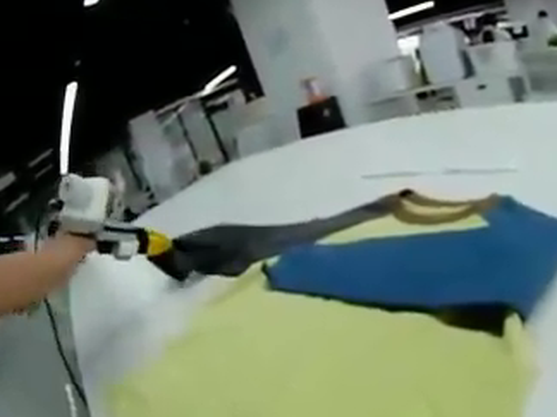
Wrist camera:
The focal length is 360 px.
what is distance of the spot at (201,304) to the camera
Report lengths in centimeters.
approximately 43.0cm
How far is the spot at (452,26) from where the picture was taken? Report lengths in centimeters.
approximately 223.8cm
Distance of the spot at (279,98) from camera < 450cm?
yes
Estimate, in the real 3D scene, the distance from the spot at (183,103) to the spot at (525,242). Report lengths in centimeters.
approximately 576.1cm
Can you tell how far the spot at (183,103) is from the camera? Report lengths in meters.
approximately 5.470m
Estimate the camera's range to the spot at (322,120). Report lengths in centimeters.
approximately 290.0cm
